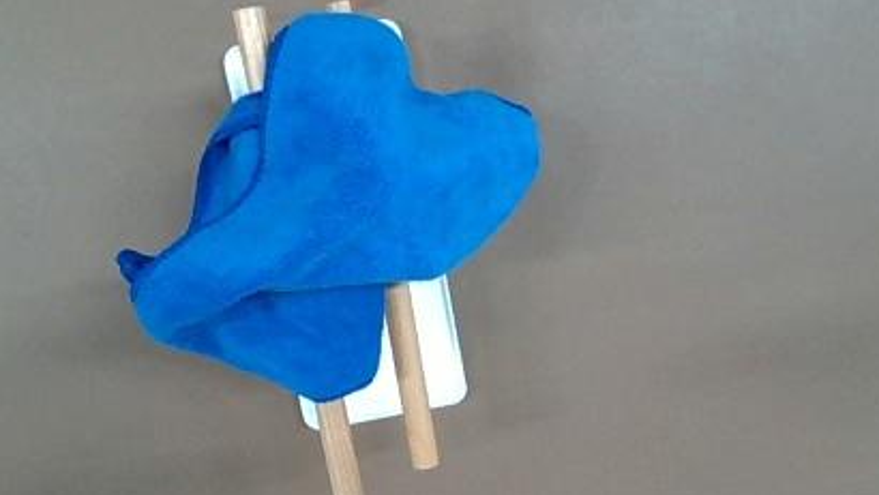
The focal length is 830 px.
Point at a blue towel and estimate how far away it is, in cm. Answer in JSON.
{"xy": [350, 183], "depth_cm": 33.2}
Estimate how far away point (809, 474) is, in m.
0.57
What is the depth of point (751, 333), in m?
0.55
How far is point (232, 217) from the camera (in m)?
0.34
